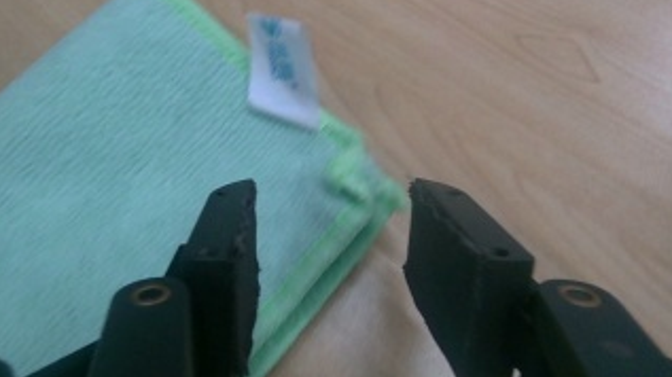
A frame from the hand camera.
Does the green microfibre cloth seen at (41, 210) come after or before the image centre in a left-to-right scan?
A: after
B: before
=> B
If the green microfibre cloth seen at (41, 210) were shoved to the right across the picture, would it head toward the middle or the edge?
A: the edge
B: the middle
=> B
